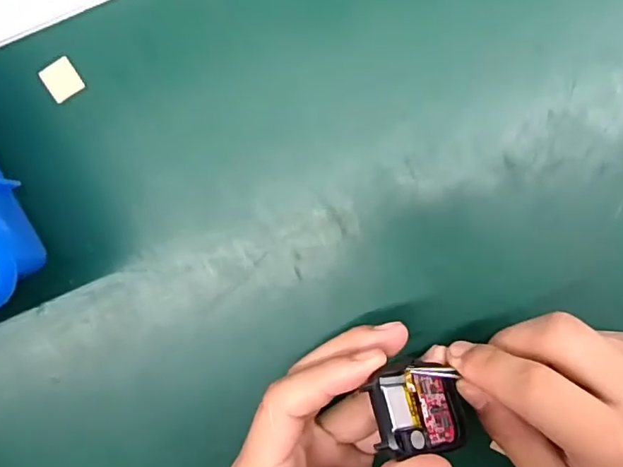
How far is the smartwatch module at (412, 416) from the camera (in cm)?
22.5
